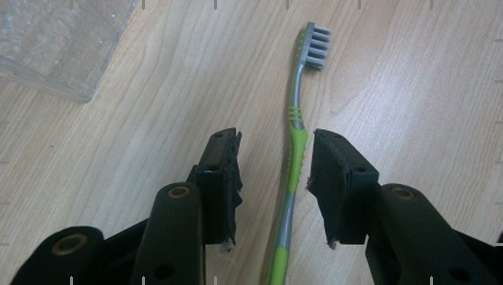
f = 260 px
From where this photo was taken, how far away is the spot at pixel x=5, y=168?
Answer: 16 cm
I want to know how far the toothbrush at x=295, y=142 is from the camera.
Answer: 15 cm
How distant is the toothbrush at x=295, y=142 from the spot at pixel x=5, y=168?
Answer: 18 cm
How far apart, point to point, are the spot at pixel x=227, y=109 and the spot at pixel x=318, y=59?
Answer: 6 cm
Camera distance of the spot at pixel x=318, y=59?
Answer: 16 cm
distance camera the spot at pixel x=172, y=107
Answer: 16 cm
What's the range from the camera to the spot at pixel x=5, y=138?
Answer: 16 cm
